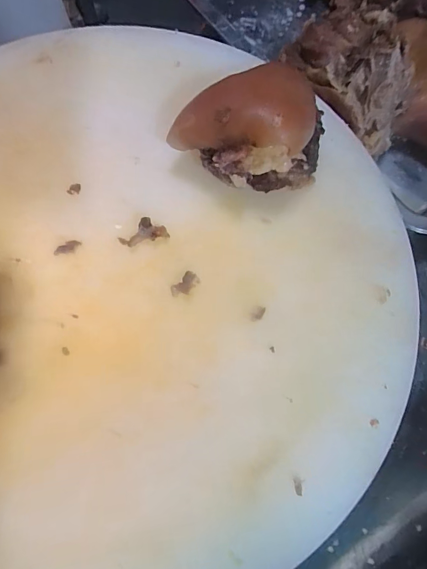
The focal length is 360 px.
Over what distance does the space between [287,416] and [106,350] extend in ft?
0.367

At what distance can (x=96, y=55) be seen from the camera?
272 millimetres

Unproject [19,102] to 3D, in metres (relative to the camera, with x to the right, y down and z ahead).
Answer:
(-0.137, -0.128, 0.258)

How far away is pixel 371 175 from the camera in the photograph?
0.253 metres

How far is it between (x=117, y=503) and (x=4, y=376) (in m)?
0.095

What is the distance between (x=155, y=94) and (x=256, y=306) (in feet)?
0.556

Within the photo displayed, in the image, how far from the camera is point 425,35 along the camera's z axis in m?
0.326

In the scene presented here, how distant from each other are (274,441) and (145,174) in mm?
186

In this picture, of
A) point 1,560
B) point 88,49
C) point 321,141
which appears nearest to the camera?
point 1,560

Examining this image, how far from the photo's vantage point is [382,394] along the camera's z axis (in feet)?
0.695

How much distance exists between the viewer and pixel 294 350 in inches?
8.52

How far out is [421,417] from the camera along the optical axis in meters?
0.278

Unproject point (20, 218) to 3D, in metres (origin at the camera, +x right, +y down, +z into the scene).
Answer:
(-0.124, -0.042, 0.234)

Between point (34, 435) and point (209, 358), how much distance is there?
0.106 meters

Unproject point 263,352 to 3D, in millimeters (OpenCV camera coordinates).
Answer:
(30, 41, 215)

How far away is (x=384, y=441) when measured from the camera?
0.205 m

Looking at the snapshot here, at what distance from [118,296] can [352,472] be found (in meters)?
0.169

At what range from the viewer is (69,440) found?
199mm

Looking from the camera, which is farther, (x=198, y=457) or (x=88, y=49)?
(x=88, y=49)

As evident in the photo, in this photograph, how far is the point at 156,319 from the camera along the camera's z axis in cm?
22.0

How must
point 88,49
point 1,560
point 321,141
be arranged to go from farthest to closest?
point 88,49
point 321,141
point 1,560

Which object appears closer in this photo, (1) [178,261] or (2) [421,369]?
(1) [178,261]

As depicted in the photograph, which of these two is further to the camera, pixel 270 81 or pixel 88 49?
pixel 88 49
